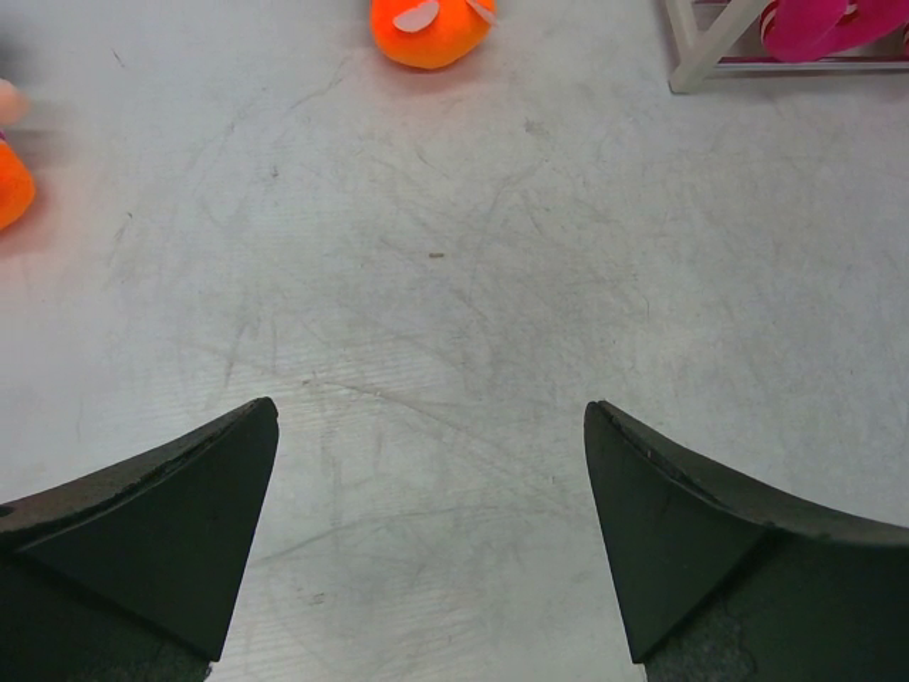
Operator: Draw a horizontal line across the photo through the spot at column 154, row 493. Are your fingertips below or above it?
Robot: above
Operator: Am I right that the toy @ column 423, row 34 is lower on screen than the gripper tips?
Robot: no
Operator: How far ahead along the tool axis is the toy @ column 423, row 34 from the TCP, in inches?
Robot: 11.9
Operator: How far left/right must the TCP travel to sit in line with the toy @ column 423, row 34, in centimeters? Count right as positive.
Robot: -1.8
